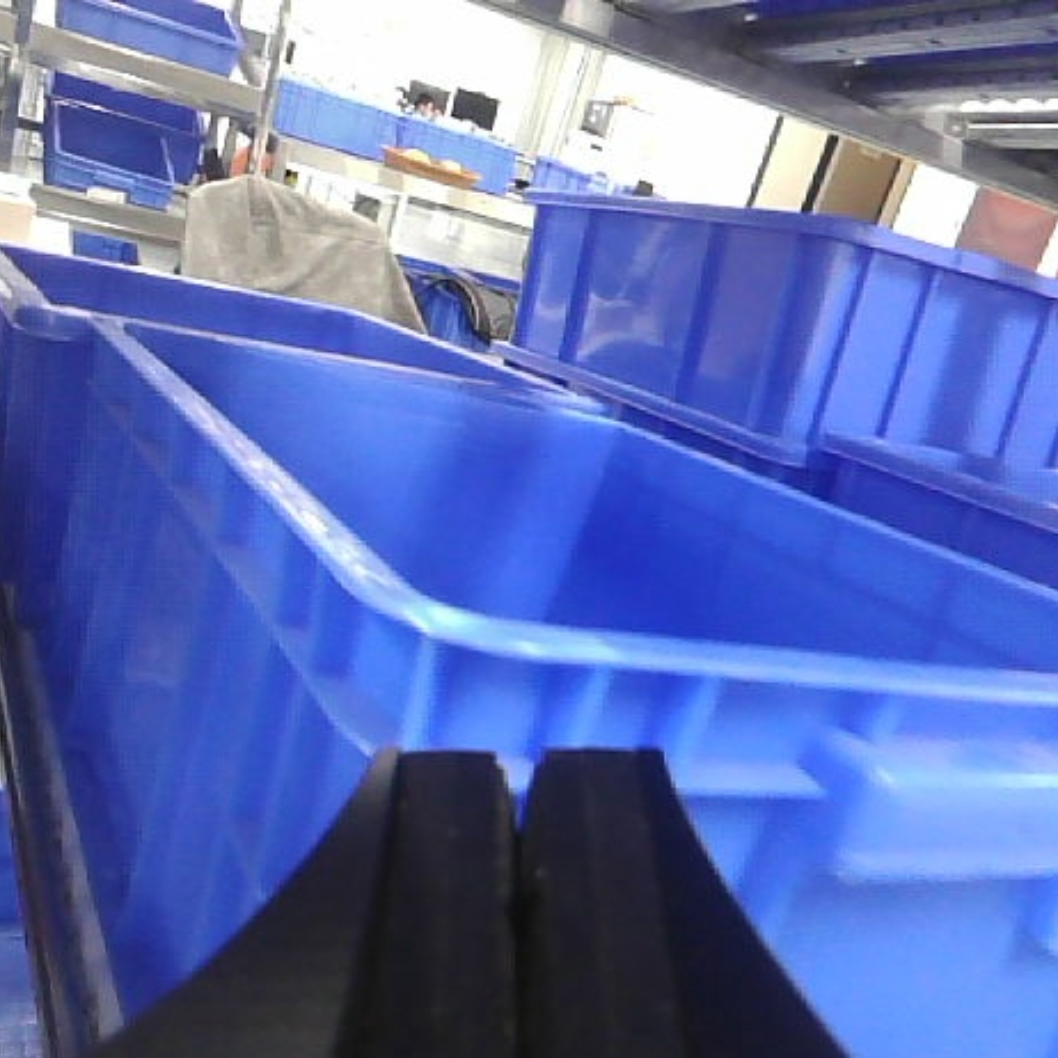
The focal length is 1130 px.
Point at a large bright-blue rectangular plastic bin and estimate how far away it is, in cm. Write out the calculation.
Location: (768, 330)
Opposite edges: (799, 459), (840, 218)
Size in pixels = sqrt((840 - 799)**2 + (459 - 218)**2) = 244 px
Real size ~ 16.9 cm
Distance from the camera = focal length * real size / size in pixels = 1130 * 16.9 / 244 = 78.3 cm
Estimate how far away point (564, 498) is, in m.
0.687
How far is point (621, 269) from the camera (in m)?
1.008
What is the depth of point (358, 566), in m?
0.237
